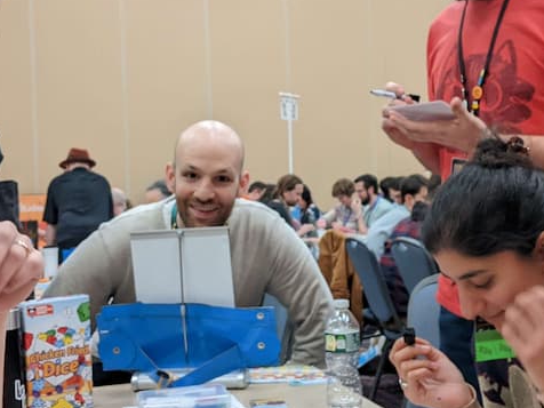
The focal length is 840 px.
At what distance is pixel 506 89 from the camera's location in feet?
6.65

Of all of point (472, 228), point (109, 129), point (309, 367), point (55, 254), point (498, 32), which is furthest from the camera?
point (109, 129)

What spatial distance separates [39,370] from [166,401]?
0.31 metres

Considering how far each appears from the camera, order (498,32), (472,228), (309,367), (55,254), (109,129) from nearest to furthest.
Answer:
(472,228), (498,32), (309,367), (55,254), (109,129)

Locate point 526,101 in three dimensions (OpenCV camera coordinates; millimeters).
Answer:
(619, -250, 2016)

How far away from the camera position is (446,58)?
220cm

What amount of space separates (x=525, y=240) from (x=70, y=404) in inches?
45.3

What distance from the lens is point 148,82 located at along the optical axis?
8321mm

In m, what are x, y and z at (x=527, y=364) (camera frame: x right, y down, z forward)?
(0.40, 0.25, 1.32)

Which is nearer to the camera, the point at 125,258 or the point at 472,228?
the point at 472,228

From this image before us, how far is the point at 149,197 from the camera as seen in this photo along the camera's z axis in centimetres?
756

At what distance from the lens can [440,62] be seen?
7.34ft

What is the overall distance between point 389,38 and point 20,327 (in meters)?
7.41

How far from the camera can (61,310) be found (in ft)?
6.71

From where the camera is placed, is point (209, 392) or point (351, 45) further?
point (351, 45)

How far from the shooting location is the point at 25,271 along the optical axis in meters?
1.32

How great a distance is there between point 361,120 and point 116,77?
2.57 meters

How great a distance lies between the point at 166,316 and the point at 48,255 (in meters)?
2.81

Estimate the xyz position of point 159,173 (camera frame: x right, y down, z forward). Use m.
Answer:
(-1.11, -0.31, 8.30)

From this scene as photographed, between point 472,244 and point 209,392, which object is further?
point 209,392

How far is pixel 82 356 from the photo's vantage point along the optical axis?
82.0 inches

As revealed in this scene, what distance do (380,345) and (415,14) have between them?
5133mm

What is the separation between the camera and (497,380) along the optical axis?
65.9 inches
